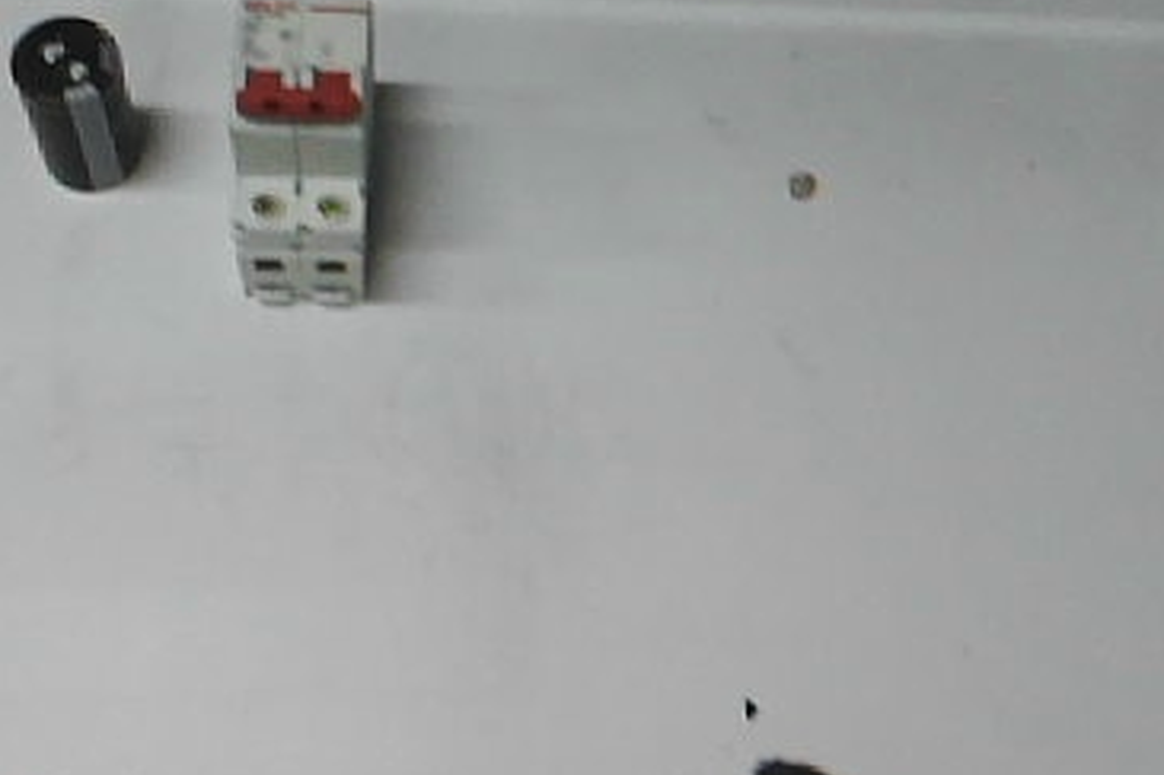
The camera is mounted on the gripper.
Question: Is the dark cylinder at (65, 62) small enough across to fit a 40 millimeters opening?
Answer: yes

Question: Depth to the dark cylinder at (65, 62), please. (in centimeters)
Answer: about 43.0 centimeters

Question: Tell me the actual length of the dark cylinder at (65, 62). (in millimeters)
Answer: about 49 millimeters

